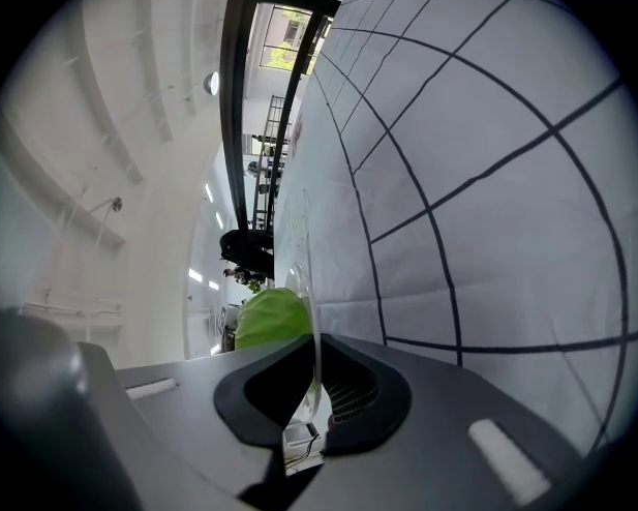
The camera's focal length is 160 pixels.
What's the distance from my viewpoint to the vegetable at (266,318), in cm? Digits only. 11.5
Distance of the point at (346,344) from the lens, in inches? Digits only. 3.4
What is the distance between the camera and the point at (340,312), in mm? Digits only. 148
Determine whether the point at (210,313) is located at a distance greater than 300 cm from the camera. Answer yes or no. Yes.
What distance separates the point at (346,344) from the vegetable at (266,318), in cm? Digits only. 6.6
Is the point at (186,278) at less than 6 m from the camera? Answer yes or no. Yes.
